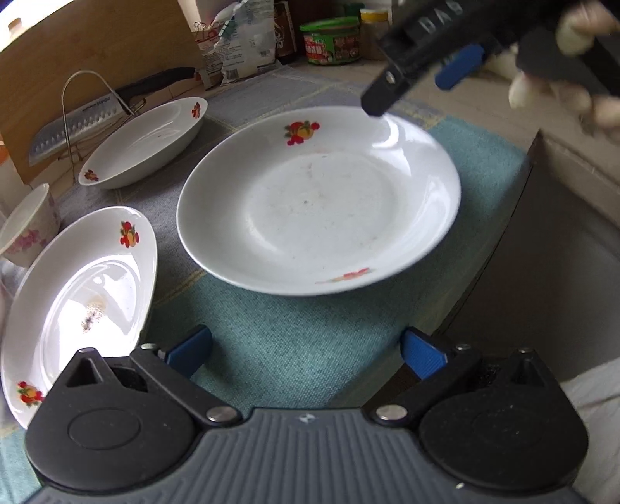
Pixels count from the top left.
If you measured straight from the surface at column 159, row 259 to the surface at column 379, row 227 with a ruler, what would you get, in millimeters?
Roughly 153mm in a straight line.

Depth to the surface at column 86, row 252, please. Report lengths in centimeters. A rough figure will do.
About 19cm from the camera.

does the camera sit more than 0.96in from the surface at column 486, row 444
Yep

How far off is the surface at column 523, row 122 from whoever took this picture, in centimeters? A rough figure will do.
About 24cm.

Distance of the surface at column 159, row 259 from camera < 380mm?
Yep

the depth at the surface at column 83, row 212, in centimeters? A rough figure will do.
That's 25cm.

